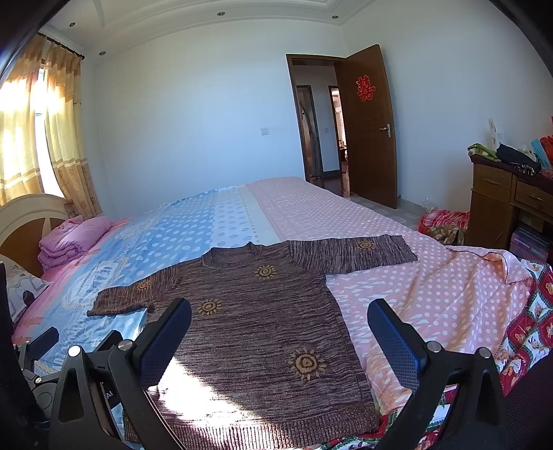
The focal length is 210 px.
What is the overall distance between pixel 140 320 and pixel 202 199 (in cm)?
113.4

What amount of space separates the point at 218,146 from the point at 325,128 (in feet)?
8.91

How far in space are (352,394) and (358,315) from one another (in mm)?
150

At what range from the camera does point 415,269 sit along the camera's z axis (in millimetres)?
408

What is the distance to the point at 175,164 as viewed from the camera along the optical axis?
216.0 centimetres

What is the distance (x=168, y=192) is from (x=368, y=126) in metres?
2.57

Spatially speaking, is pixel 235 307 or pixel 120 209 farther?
pixel 120 209

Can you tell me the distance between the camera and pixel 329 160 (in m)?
4.24

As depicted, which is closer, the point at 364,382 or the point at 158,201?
the point at 364,382

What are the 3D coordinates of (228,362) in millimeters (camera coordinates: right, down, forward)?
(-79, 196, 293)

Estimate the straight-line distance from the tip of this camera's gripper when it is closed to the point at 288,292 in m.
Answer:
0.31

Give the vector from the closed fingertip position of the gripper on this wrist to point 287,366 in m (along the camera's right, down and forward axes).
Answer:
(0.013, 0.154, 0.151)

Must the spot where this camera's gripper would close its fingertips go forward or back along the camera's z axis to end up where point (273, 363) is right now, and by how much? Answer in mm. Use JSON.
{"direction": "forward", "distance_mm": 159}

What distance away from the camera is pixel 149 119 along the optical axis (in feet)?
6.08

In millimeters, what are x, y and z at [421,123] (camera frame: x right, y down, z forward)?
(1436, -1166, 1550)

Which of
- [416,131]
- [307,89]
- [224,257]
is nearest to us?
[224,257]

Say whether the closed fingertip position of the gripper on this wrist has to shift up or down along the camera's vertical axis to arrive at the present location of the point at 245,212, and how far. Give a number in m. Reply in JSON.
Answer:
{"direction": "up", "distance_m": 0.157}

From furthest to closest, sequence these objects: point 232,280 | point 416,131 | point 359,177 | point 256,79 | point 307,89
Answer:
point 307,89
point 359,177
point 256,79
point 416,131
point 232,280

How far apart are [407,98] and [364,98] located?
645 mm

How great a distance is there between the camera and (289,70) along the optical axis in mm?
2041

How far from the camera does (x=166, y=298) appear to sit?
46.1 centimetres

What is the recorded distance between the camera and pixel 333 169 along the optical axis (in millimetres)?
4324

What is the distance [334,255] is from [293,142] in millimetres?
2274

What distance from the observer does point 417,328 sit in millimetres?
264

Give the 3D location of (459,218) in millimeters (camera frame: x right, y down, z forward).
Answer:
(1461, -169, 1248)

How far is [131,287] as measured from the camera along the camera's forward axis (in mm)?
533

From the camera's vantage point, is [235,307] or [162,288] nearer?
[235,307]
